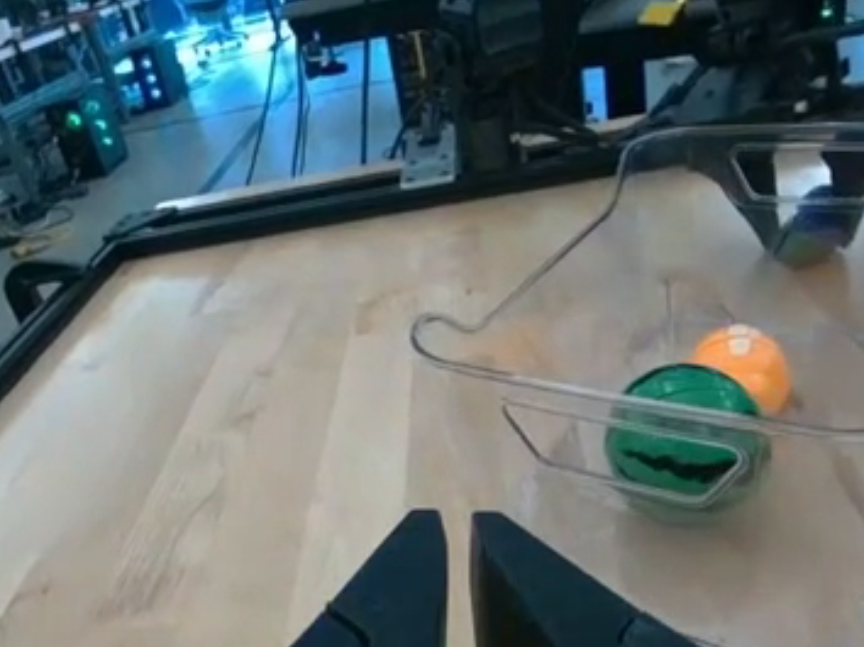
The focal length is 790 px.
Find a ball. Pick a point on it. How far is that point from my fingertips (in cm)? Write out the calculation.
Where the fingertips would meet: pixel (462, 553), depth ≈ 11.0 cm
Ball: pixel (738, 350), depth ≈ 37.1 cm
Ahead = object depth - fingertip depth = 37.1 - 11.0 = 26.1 cm
Right of the fingertips ≈ 15.4 cm
Down from the fingertips ≈ -5.0 cm
Distance = √(ahead² + right² + down²) = √(26.1² + 15.4² + (-5.0)²) = 30.7 cm
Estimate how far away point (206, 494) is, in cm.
41.8
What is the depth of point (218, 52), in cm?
495.1
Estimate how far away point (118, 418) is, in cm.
50.4
